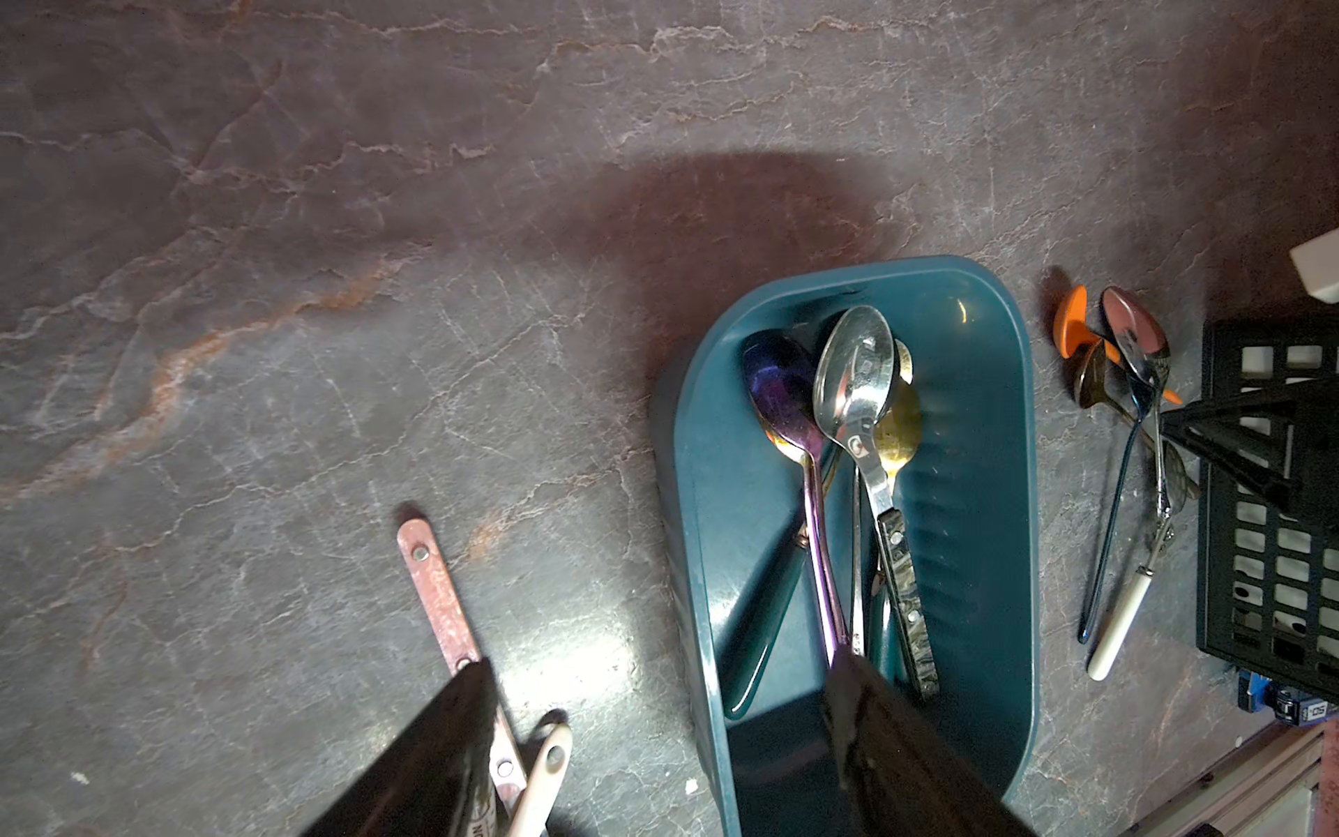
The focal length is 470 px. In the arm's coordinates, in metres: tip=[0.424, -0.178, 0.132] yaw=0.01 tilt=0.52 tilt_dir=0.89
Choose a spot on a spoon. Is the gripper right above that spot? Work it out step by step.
Spoon: pixel (778, 370)
Where the gripper would land: (572, 519)
Gap right in the image ~ 0.094 m
Gap up in the image ~ 0.060 m
Image right, in the arm's axes = (cos(yaw), sin(yaw)) = (cos(0.01), sin(0.01)) = (1.000, 0.010)
Image up, in the arm's axes = (-sin(yaw), cos(yaw)) = (-0.010, 1.000)
Move = gap right * image right + gap up * image up = 0.094 * (1.000, 0.010) + 0.060 * (-0.010, 1.000) = (0.093, 0.061) m
New position = tip + move = (0.424, -0.178) + (0.093, 0.061) = (0.517, -0.117) m
Distance to move = sqrt(0.093**2 + 0.061**2) = 0.111 m
Lined up (within 0.02 m)? 0.111 >= 0.02, so no
